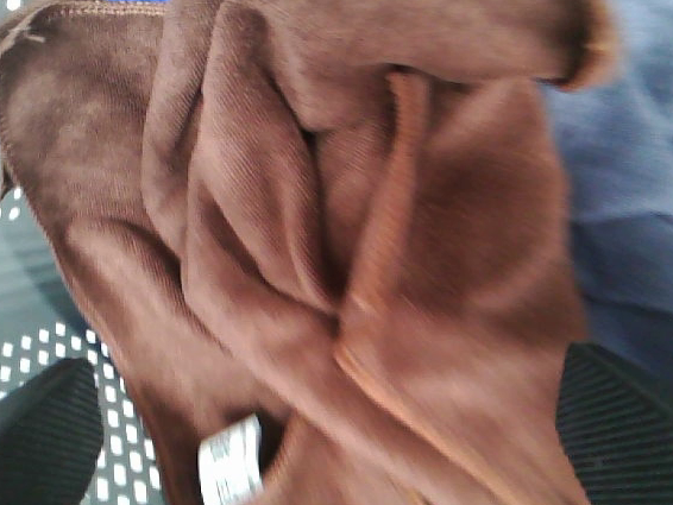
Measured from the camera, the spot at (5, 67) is 222 mm away.
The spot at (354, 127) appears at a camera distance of 214 mm.
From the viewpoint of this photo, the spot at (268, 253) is 214 mm away.
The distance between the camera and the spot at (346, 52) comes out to 182 mm.
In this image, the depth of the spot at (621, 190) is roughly 203 mm.
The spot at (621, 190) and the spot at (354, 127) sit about 94 mm from each other.
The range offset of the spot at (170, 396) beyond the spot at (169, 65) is 51 mm.
